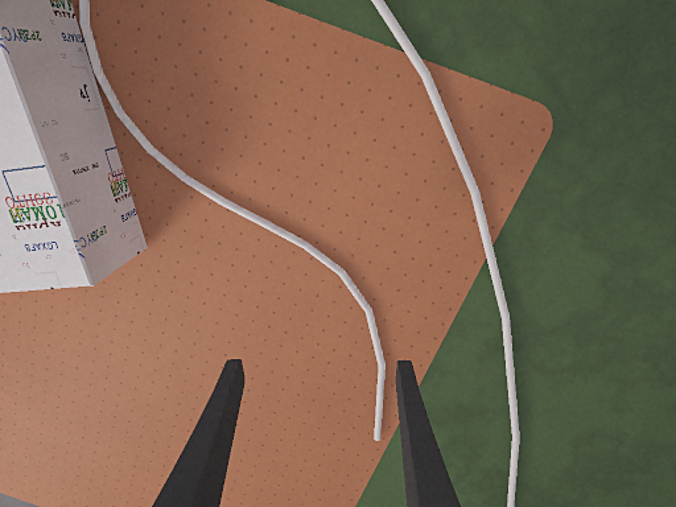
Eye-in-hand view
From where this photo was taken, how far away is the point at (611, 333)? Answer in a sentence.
Its depth is about 18.9 cm.
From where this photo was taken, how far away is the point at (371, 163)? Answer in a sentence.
Its depth is about 17.3 cm.
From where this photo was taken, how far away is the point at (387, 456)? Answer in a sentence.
Its depth is about 22.9 cm.
